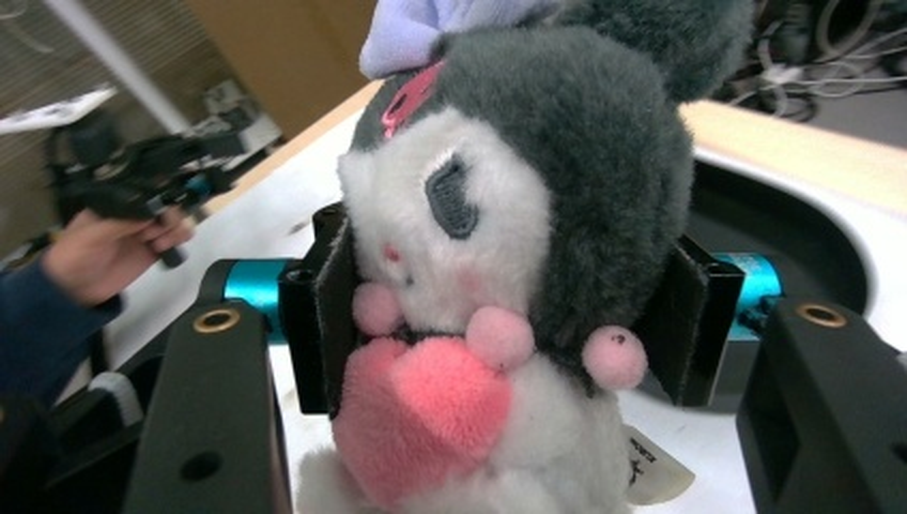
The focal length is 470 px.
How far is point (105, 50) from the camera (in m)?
2.019
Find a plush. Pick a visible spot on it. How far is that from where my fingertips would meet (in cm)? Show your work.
Where the fingertips would meet: pixel (489, 283), depth: about 11.2 cm
Plush: pixel (514, 170), depth: about 7.7 cm
Ahead = object depth - fingertip depth = 7.7 - 11.2 = -3.5 cm
Right of the fingertips: about 0.1 cm
Down from the fingertips: about -2.1 cm
Straight-line distance = sqrt(ahead^2 + right^2 + down^2) = sqrt((-3.5)^2 + 0.1^2 + (-2.1)^2) = 4.1 cm
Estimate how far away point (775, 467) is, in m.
0.071
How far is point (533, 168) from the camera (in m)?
0.077
